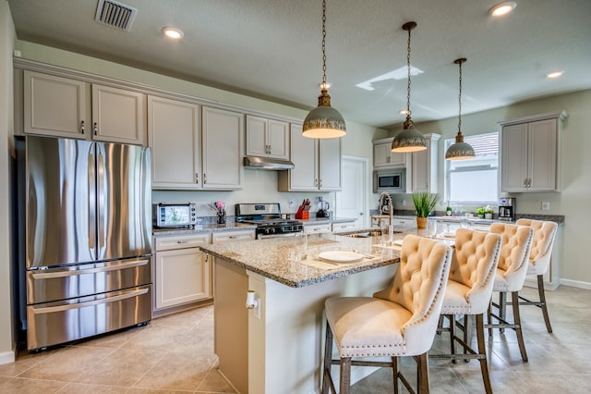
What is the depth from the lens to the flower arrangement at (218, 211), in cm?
397.7
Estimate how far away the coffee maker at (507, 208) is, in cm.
455.5
